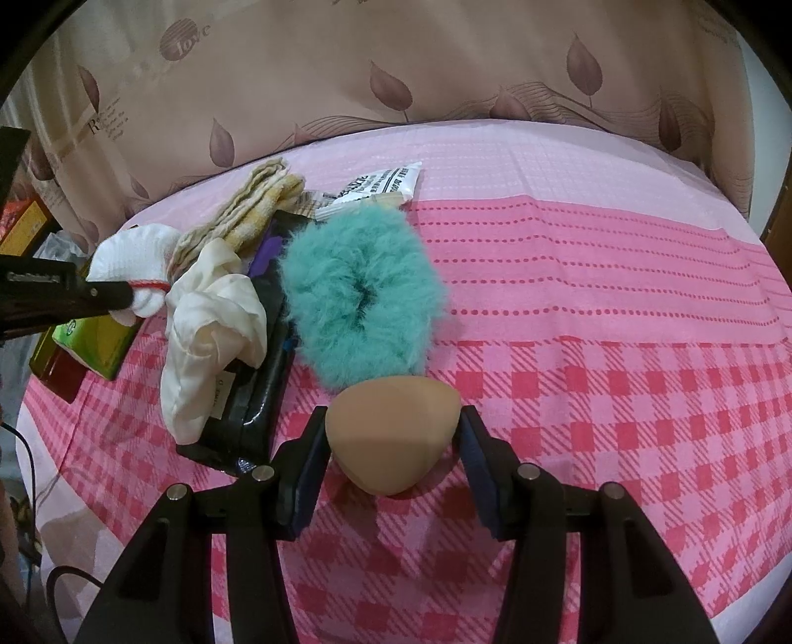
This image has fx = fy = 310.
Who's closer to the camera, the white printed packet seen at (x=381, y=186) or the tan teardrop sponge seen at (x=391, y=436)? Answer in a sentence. Between the tan teardrop sponge seen at (x=391, y=436) and the white printed packet seen at (x=381, y=186), the nearer to the camera turns out to be the tan teardrop sponge.
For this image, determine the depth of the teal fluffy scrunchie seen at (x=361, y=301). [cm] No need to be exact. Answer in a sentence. The teal fluffy scrunchie seen at (x=361, y=301) is at a depth of 13cm.
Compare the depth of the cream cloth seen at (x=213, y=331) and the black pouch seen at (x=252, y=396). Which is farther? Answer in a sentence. Between the cream cloth seen at (x=213, y=331) and the black pouch seen at (x=252, y=396), the one lying at greater depth is the black pouch.
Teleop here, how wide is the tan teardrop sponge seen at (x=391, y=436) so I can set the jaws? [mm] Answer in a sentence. The true width of the tan teardrop sponge seen at (x=391, y=436) is 47mm.
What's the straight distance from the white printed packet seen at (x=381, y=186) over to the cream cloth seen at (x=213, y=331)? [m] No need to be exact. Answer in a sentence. The distance separating the white printed packet seen at (x=381, y=186) and the cream cloth seen at (x=213, y=331) is roughly 0.17m.
